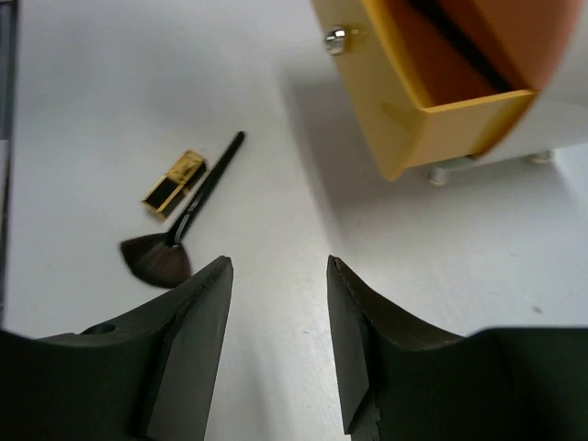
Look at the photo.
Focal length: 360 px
Q1. How far ahead of the fingertips is the fan-headed brush at pixel <188, 216>, measured along the gripper's pointing direction?
A1. 152mm

Q2. How far should you strafe to line up with the fan-headed brush at pixel <188, 216>?
A2. 100mm to the left

Q3. How far is the gold lipstick at pixel <175, 182> displaced sideways from the gripper fingers?
A3. 114mm to the left

Q4. How far ahead along the tool axis is the gold lipstick at pixel <175, 182> from the TCP?
A4. 179mm

